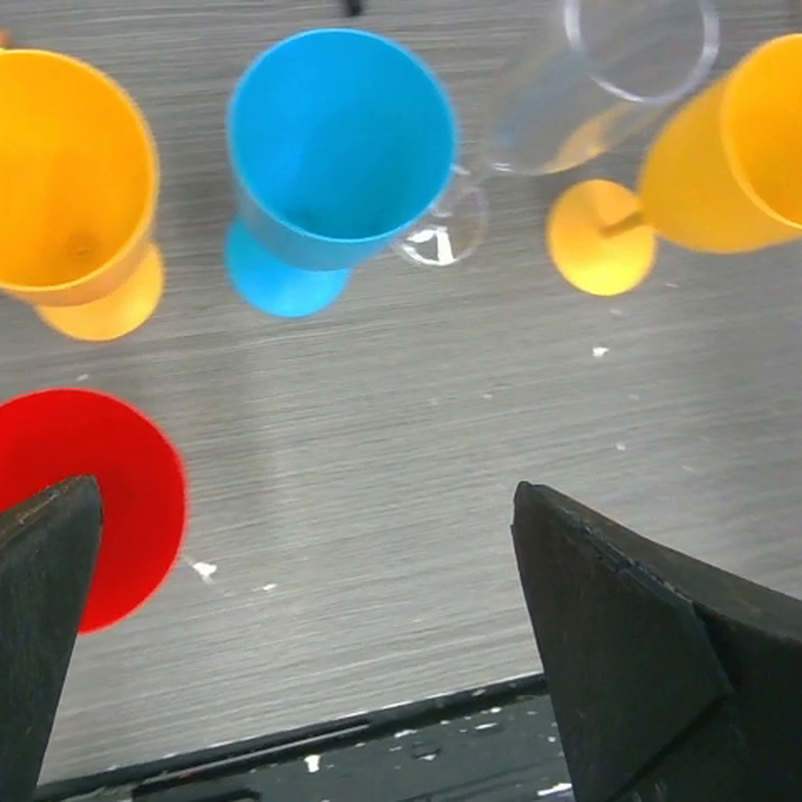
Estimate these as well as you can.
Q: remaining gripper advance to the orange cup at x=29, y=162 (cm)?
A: around 19.2 cm
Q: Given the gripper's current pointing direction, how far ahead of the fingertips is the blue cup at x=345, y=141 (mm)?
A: around 221 mm
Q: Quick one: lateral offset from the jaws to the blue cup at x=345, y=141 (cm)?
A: right 1.7 cm
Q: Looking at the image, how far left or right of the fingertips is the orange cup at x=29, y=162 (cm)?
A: left 11.8 cm
